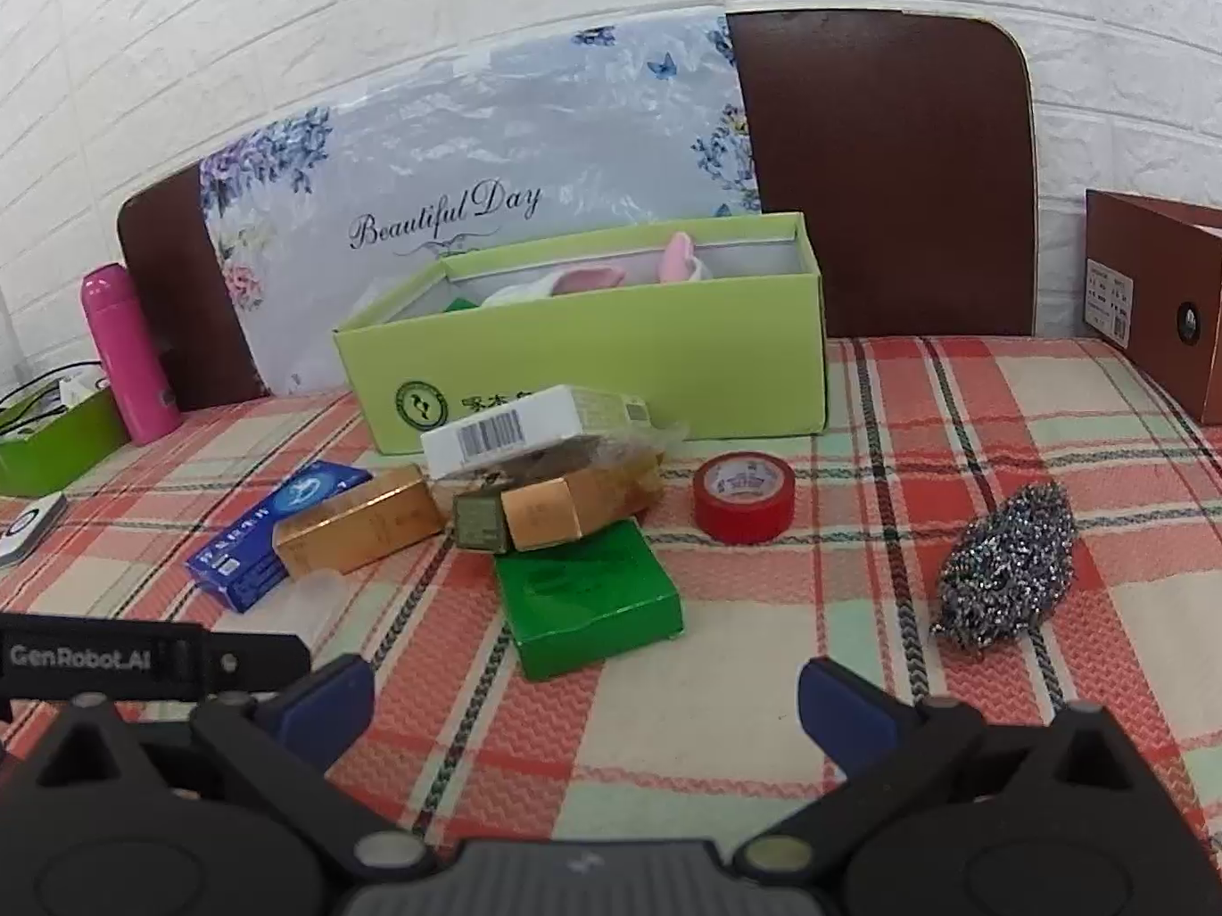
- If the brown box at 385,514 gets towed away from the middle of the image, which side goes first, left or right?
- Left.
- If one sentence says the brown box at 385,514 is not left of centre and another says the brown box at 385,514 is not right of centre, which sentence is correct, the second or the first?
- The second.
